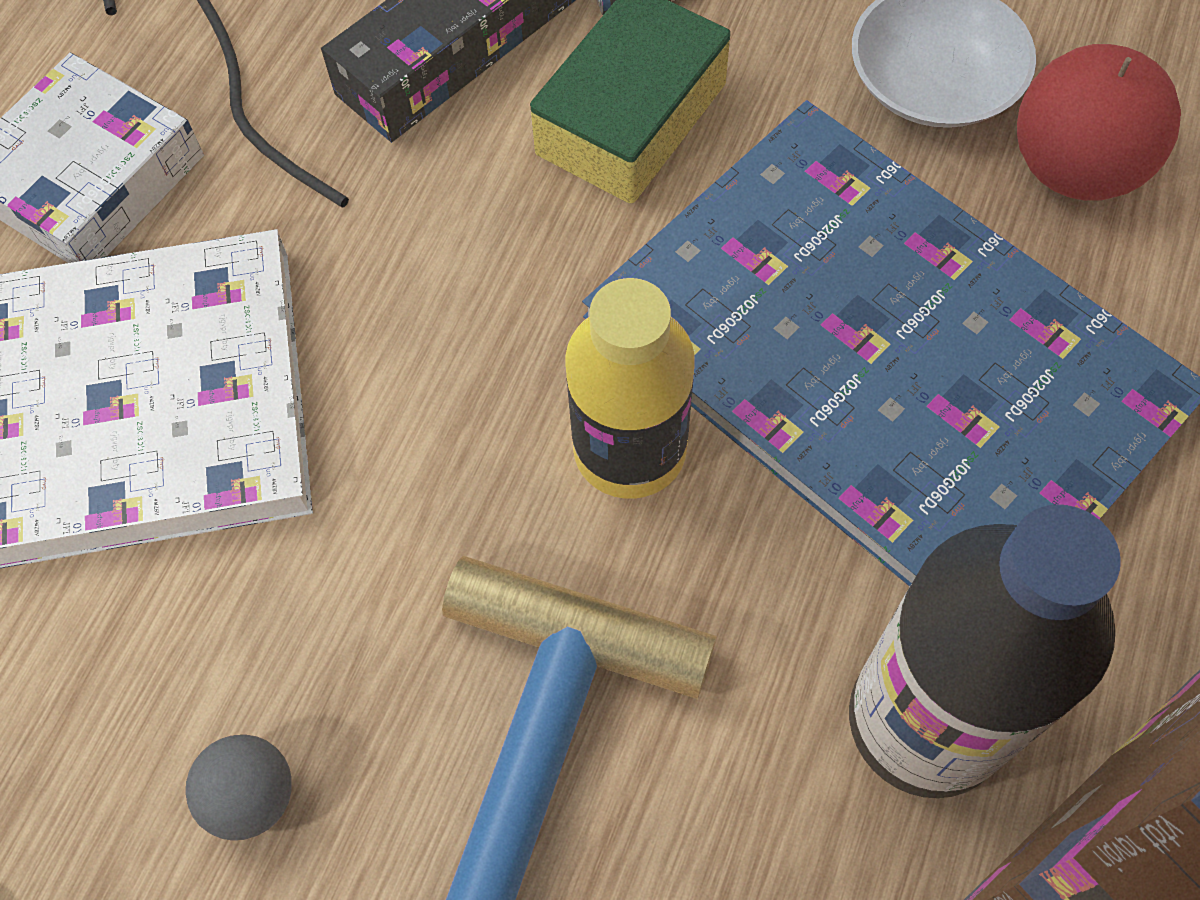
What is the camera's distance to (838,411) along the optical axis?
0.585 m

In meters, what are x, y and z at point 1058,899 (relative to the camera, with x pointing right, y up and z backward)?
(0.133, -0.130, -0.385)

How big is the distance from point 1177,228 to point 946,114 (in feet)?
0.406

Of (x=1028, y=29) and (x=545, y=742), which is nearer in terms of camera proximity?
(x=545, y=742)

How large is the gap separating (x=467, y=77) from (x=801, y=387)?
0.799 feet

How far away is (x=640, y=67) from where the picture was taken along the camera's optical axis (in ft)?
2.093

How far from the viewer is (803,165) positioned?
2.105 feet

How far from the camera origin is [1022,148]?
63.0 centimetres

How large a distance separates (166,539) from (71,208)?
16.8 centimetres

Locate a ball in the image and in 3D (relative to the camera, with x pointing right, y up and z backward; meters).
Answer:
[238, 787], at (-0.135, -0.126, -0.496)

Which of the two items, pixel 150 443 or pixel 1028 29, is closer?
pixel 150 443

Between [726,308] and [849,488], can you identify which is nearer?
[849,488]

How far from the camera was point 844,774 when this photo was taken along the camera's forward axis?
0.532m

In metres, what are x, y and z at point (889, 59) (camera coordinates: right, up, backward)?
(0.148, 0.200, -0.681)

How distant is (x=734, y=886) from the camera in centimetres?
51.5

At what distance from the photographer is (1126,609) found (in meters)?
0.559

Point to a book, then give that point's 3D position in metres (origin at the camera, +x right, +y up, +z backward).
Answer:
(900, 349), at (0.135, 0.045, -0.598)

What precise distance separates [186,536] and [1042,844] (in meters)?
0.369

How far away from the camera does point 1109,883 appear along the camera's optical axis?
346mm
